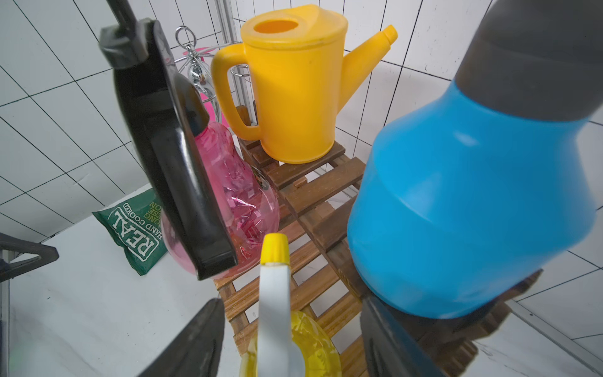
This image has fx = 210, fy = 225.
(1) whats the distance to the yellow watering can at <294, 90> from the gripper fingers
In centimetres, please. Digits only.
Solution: 16.2
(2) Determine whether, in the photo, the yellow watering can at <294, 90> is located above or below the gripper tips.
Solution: above
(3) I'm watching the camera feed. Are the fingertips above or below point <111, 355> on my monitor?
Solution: above
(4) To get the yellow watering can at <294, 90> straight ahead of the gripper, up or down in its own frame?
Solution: up
